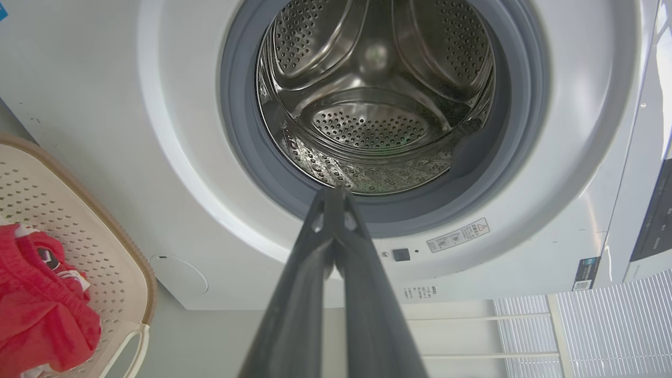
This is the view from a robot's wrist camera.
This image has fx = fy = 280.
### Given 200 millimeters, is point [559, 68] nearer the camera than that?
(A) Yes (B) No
(B)

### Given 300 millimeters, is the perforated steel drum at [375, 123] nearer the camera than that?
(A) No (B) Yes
(A)

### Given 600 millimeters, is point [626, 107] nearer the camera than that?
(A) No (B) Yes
(B)

